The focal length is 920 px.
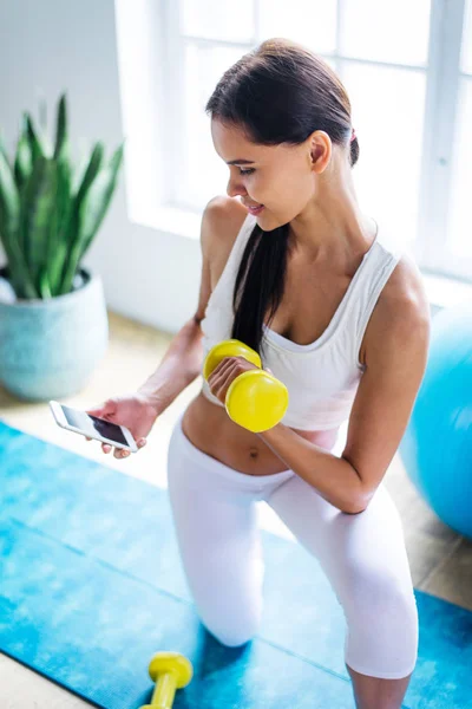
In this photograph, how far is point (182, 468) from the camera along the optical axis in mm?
2010

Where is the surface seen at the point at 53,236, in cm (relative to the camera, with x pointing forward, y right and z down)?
(288, -57, -37)

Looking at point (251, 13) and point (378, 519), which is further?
point (251, 13)

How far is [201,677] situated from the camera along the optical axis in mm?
2047

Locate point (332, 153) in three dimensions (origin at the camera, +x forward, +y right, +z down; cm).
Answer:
(158, 16, -34)

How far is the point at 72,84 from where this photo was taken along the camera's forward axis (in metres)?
3.40

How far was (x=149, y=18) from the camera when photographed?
126 inches

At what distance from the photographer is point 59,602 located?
228 cm

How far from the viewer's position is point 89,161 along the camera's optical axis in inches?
119

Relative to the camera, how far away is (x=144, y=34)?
10.5ft

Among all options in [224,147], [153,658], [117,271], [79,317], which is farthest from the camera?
[117,271]

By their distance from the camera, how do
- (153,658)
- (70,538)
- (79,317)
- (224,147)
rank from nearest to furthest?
(224,147)
(153,658)
(70,538)
(79,317)

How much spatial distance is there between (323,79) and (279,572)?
1308 millimetres

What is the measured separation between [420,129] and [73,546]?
1623mm

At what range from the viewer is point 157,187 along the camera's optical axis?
3.47m

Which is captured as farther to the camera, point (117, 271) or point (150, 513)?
point (117, 271)

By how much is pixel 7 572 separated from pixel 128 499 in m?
0.42

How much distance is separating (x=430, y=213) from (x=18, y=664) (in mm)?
1777

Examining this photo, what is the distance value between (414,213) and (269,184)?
1.53 m

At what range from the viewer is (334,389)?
179 centimetres

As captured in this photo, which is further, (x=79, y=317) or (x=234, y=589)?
(x=79, y=317)

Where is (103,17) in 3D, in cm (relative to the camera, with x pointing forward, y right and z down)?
(314, -45, -115)

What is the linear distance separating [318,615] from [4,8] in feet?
8.21
